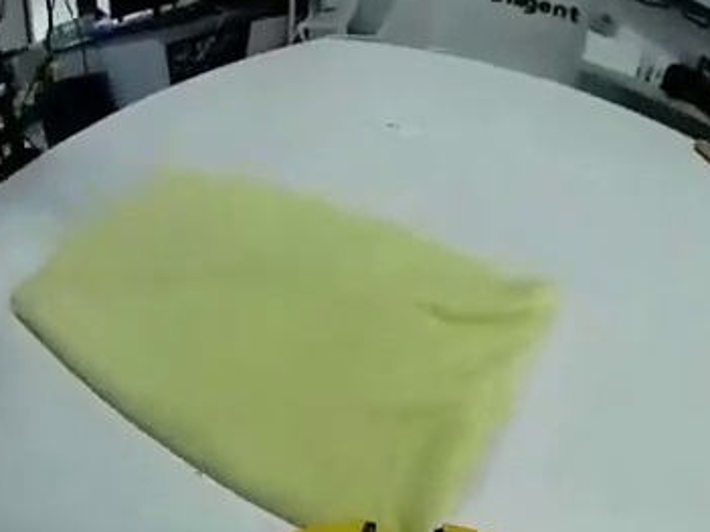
How far away does the garment seen at (294, 361) sit from the point where this was shot? Roughly is fine. Tell me briefly. -> 241 millimetres from the camera.
Tell me the distance from the camera to point (310, 221). Roughly is fine. Answer in a sentence. -> I'd say 347 millimetres.
Camera distance of point (193, 298)? Roughly is fine. Tell me briefly. -> 280 millimetres or so.
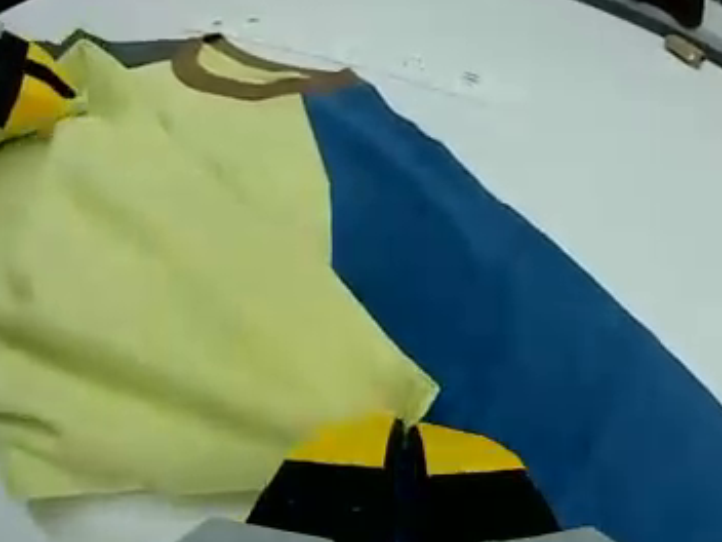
How far away does point (107, 423) sit from the point where this was shot? Roughly is fine. Tell me briefly. -> 106 millimetres from the camera.
Tell me the distance from the camera to point (351, 465). Roughly is fine. Answer in a sentence. -> I'd say 88 millimetres.
Camera distance of the white table seen at (632, 181)? Roughly is fine. Tell me briefly. -> 230 millimetres or so.
